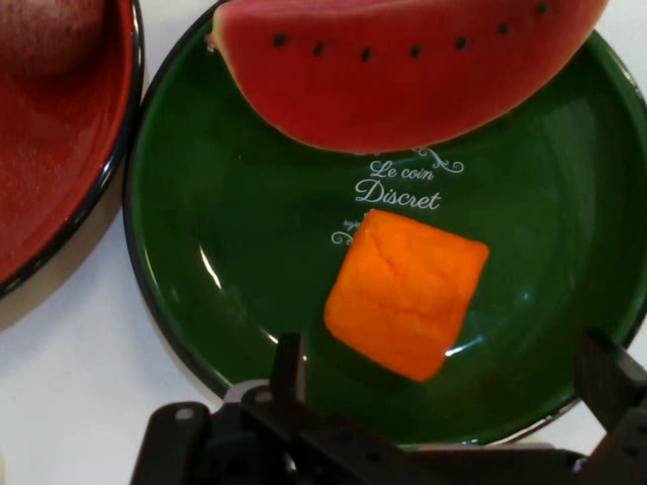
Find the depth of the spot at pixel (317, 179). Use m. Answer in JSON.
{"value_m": 0.288}
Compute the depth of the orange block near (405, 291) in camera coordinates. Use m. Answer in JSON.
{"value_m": 0.219}
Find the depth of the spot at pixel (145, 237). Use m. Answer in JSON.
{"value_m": 0.252}
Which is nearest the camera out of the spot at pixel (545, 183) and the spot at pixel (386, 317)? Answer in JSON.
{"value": "spot at pixel (386, 317)"}
